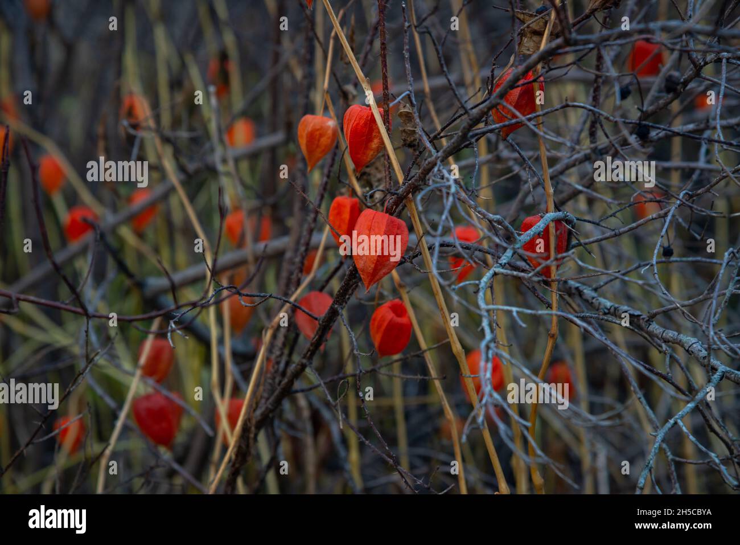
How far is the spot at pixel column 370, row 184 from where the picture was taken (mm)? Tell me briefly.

Estimated at 715 mm.

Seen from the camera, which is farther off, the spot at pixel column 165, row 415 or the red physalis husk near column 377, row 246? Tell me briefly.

The spot at pixel column 165, row 415, I'd say.

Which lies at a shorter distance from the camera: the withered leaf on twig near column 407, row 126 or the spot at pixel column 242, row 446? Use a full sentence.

The withered leaf on twig near column 407, row 126 is the nearer one.

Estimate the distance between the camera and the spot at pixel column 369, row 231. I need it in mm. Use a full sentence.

The spot at pixel column 369, row 231 sits about 564 mm away.

